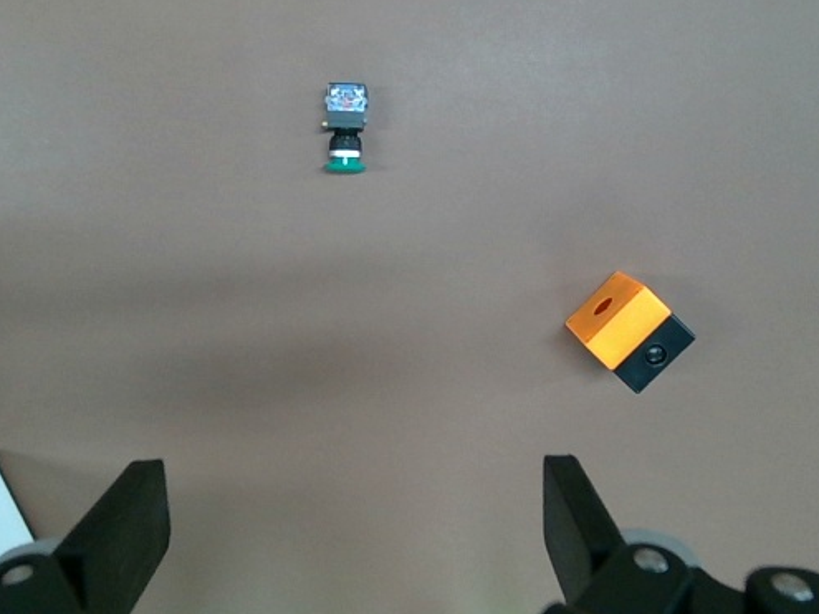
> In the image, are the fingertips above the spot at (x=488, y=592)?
Yes.
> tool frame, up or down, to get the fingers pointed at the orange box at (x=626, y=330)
Down.
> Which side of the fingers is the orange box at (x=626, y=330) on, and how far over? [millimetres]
Right by 206 mm.
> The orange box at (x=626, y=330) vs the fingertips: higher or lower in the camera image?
Higher.
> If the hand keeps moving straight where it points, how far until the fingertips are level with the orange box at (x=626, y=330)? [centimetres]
36.6 cm.
